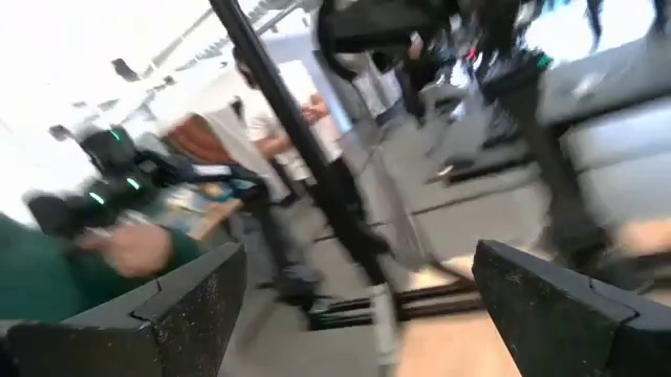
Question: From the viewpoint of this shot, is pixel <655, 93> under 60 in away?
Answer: yes

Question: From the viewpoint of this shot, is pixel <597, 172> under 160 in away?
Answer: yes

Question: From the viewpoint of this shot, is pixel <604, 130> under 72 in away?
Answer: no

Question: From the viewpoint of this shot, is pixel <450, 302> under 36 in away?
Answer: yes

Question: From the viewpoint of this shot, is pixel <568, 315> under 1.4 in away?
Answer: no

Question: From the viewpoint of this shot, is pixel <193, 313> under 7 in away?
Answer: yes

